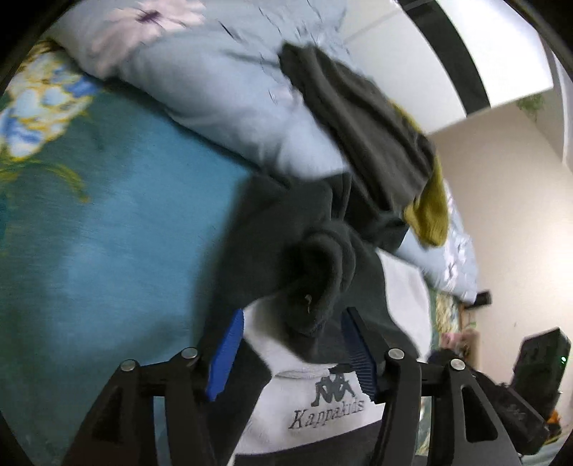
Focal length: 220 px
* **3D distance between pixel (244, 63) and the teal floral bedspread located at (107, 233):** 23 cm
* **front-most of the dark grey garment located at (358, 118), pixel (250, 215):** pixel (250, 215)
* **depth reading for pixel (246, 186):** 22 cm
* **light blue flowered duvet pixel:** (214, 82)
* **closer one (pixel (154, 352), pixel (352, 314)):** pixel (352, 314)
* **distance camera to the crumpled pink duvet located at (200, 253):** not visible
